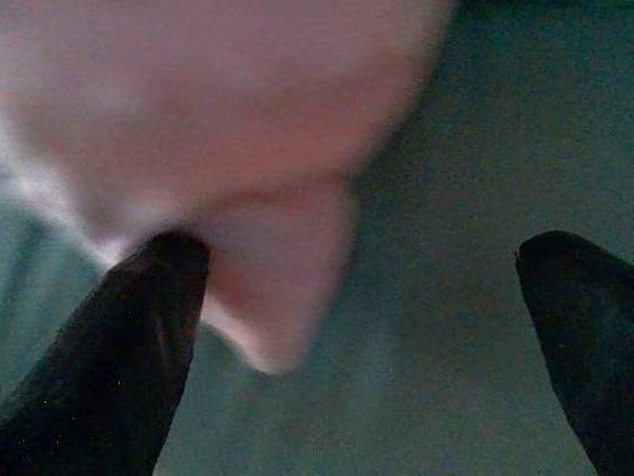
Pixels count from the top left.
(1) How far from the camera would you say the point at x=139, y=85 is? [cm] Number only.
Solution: 7.4
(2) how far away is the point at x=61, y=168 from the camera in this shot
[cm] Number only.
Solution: 7.8
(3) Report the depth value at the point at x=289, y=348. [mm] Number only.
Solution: 126
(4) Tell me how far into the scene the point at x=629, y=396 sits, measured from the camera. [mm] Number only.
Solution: 66
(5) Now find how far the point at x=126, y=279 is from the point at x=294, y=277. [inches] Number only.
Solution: 1.7
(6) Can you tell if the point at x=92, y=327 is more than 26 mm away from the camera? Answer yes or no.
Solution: yes
